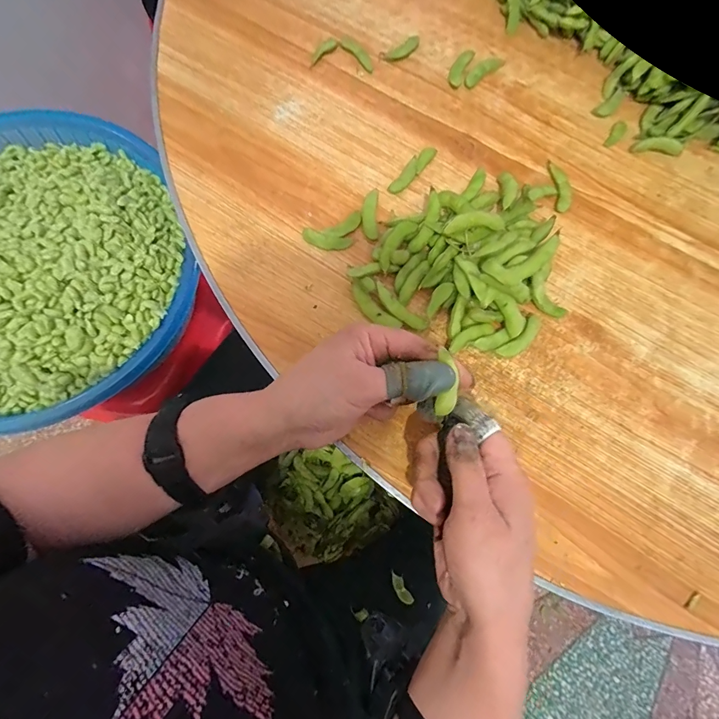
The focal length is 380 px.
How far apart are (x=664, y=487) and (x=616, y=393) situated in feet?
0.261

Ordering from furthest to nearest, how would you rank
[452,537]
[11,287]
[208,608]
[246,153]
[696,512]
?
[11,287] → [246,153] → [696,512] → [208,608] → [452,537]

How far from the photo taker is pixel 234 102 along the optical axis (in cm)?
37.1

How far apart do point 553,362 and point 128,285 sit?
450 millimetres

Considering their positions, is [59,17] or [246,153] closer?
[246,153]

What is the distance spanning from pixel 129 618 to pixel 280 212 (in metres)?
0.314

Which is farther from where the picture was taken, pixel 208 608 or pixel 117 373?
pixel 117 373

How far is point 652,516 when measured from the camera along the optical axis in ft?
0.982

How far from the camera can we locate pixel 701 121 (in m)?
0.376

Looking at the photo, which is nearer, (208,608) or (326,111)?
(208,608)

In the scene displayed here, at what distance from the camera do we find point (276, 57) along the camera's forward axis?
391 millimetres

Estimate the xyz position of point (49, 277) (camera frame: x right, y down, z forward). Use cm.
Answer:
(-32.8, -8.6, 40.4)

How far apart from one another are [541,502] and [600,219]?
0.868 feet

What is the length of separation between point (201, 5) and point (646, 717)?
1.485m

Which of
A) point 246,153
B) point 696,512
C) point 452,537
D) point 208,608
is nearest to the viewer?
point 452,537

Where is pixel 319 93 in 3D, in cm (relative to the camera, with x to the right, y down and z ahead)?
(-4.0, -26.6, 38.1)

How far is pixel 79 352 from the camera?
0.413m

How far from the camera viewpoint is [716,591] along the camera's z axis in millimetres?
287

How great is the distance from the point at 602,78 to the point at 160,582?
60.3 centimetres

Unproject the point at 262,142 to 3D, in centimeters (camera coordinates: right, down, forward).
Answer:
(-9.2, -20.4, 36.0)

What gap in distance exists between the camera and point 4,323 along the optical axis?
15.74 inches

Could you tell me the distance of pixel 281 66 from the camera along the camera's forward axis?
1.275ft

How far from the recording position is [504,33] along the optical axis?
0.409 metres
